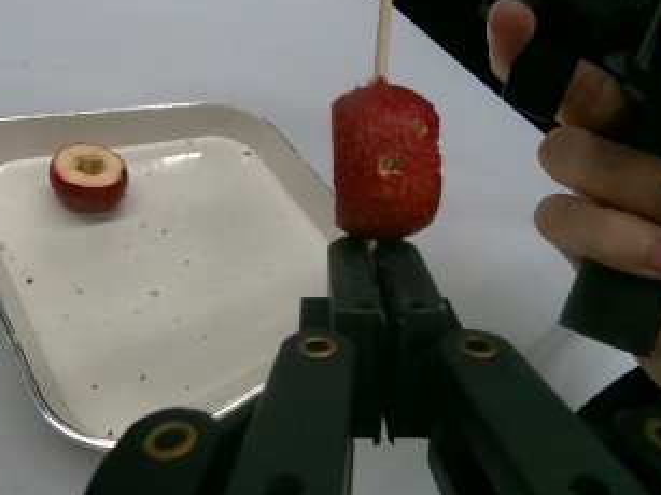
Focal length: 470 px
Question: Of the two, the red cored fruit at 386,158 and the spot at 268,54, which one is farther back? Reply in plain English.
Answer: Comparing how far the red cored fruit at 386,158 and the spot at 268,54 are from the camera, the farther is the spot at 268,54.

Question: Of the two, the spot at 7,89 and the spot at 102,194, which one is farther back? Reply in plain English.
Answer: Comparing how far the spot at 7,89 and the spot at 102,194 are from the camera, the farther is the spot at 7,89.

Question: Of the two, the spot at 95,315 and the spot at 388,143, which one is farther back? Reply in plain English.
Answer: Comparing how far the spot at 95,315 and the spot at 388,143 are from the camera, the farther is the spot at 95,315.

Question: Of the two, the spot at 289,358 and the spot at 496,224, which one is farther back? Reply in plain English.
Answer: Comparing how far the spot at 289,358 and the spot at 496,224 are from the camera, the farther is the spot at 496,224.

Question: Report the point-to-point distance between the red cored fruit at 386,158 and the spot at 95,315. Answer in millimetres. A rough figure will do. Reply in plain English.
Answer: The spot at 95,315 lies at a distance from the red cored fruit at 386,158 of about 125 mm.

